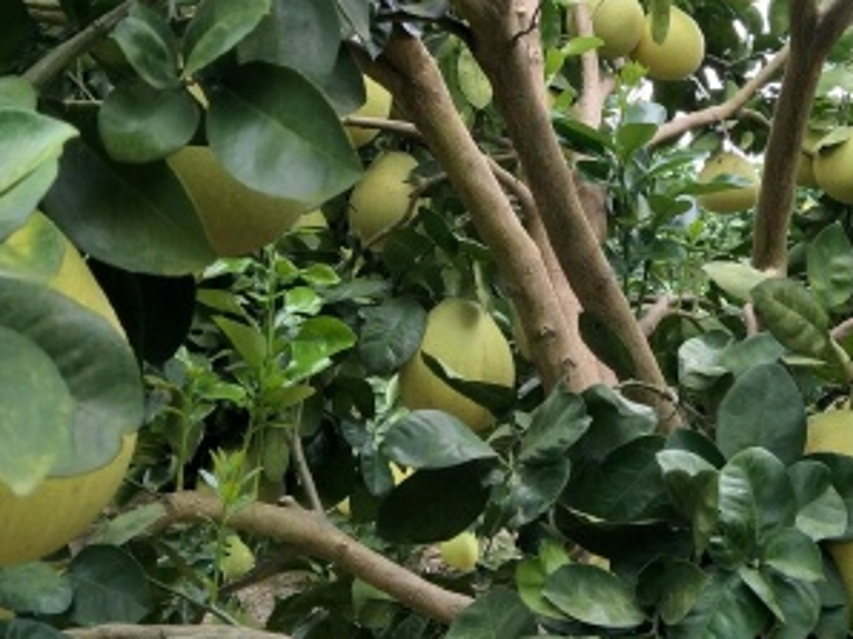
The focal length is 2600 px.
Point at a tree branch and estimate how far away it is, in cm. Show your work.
Pixel: (316, 545)
Endpoints: (164, 494), (468, 606)
Span in pixels = sqrt((468 - 164)^2 + (606 - 494)^2) = 324 px
True span: about 28.3 cm
Distance = focal length * true span / span in pixels = 2600 * 28.3 / 324 = 227.1 cm
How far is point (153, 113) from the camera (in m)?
1.401
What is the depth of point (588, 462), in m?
1.805
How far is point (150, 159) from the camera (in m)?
1.394
